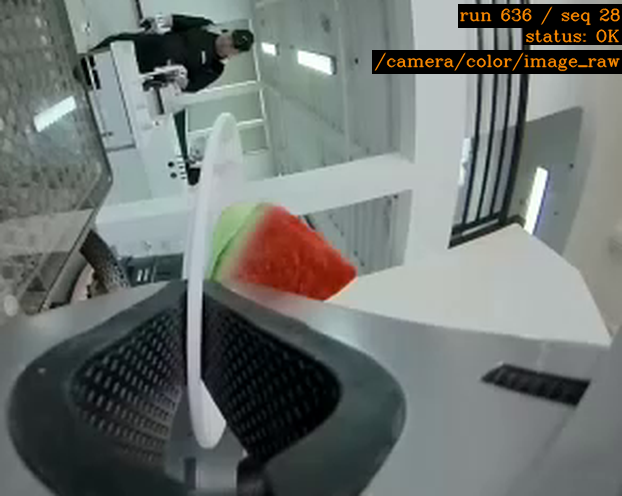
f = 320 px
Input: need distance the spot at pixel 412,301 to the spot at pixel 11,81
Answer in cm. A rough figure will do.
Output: 276 cm
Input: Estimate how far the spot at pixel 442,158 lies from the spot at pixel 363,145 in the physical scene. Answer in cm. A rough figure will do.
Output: 131 cm
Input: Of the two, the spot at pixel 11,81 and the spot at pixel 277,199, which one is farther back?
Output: the spot at pixel 277,199
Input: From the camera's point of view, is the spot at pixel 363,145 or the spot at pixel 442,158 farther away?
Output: the spot at pixel 363,145
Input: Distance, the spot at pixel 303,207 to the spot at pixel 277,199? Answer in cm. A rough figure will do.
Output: 20 cm
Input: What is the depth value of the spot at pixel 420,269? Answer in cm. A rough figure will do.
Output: 294 cm
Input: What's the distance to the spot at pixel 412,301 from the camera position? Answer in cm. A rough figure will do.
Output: 269 cm
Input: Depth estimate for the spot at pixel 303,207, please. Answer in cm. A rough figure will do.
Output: 225 cm
